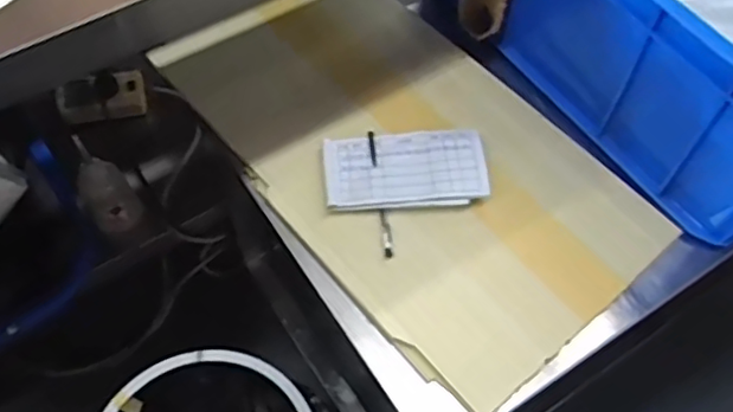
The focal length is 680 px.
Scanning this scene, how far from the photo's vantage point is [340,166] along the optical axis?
69.5cm

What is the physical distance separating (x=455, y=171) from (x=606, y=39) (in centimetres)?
19.6

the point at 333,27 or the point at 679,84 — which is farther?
the point at 333,27

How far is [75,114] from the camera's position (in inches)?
38.51

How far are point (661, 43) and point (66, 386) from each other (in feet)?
3.218

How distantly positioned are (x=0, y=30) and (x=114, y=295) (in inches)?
24.55

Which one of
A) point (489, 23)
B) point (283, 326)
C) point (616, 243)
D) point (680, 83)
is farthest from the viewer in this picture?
point (283, 326)

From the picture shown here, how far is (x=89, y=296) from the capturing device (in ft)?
3.542

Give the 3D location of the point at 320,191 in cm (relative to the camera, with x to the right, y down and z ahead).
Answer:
(-4.6, -1.5, 68.1)

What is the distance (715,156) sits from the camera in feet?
2.092

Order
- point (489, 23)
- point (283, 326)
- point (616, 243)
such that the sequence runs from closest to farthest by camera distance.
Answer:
point (616, 243), point (489, 23), point (283, 326)

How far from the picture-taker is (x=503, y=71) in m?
0.809

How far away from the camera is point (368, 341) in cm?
62.6

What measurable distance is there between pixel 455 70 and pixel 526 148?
0.421 ft

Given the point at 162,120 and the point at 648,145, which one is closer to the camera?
the point at 648,145

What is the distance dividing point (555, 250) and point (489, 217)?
0.073m

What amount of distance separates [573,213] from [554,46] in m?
0.201

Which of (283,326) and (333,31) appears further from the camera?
(283,326)

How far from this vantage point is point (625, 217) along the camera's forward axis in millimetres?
699

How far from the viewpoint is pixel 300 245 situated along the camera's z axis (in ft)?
2.209

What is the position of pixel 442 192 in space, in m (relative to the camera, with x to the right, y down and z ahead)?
(0.076, -0.013, 0.677)

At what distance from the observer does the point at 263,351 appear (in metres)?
1.012

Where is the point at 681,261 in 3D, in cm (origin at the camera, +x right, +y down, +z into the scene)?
(31.9, 5.6, 69.1)
